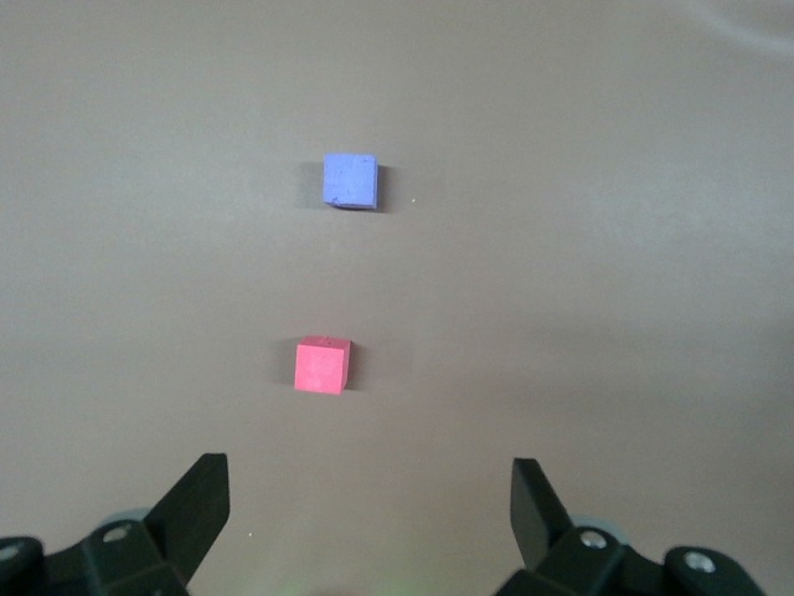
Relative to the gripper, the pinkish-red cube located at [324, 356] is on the left.
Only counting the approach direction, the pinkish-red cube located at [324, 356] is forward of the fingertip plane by 0.436 m.
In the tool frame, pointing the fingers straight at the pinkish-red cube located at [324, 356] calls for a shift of 0.086 m left and 0.043 m down.
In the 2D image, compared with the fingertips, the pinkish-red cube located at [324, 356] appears higher.
